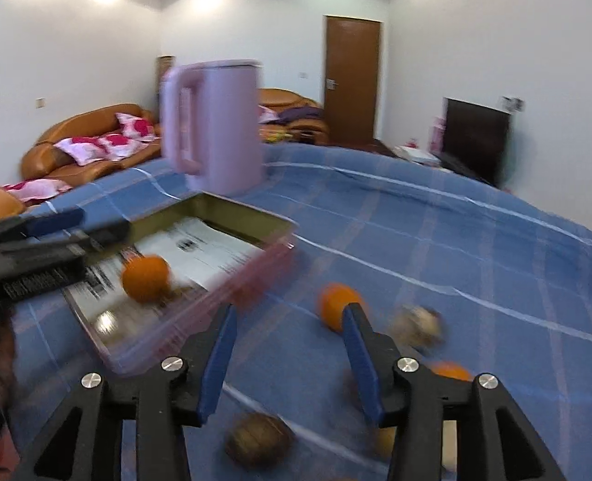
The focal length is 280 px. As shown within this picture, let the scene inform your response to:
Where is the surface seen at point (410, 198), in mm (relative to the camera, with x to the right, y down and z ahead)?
(165, -60, 382)

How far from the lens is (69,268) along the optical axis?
0.106 metres

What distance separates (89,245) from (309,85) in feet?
14.249

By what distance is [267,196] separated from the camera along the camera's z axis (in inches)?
17.07

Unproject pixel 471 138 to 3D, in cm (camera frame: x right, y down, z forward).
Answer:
(113.1, -64.7, 147.4)

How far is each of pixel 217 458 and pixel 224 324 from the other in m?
0.097

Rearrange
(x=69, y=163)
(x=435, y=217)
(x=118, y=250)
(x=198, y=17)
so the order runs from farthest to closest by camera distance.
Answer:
(x=198, y=17)
(x=69, y=163)
(x=435, y=217)
(x=118, y=250)

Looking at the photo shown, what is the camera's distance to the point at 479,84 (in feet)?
4.821

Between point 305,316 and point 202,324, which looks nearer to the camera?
point 202,324

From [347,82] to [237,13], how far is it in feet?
6.639

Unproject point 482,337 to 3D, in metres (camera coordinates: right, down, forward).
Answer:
(0.163, 0.085, 0.198)

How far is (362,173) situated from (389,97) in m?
3.919

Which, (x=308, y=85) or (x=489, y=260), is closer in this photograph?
(x=489, y=260)

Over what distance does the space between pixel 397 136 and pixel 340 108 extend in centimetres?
109.9

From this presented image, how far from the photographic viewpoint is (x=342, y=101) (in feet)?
12.891

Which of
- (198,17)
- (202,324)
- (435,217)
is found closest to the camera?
(202,324)

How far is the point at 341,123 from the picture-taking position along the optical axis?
410.0cm

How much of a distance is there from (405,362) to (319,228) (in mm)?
277

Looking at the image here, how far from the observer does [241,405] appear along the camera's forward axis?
0.155 m

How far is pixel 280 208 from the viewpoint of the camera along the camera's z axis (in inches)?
15.62

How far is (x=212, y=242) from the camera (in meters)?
0.314

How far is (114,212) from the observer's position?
35.9 cm

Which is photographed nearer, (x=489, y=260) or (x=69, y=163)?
(x=489, y=260)
